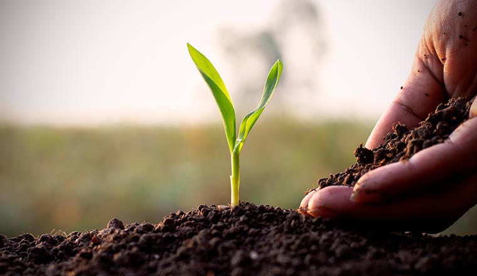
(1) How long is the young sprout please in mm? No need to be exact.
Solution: 110
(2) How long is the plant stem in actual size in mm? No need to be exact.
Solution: 36
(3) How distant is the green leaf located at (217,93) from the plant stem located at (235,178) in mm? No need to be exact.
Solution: 56
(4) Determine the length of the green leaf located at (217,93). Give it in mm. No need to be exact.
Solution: 75
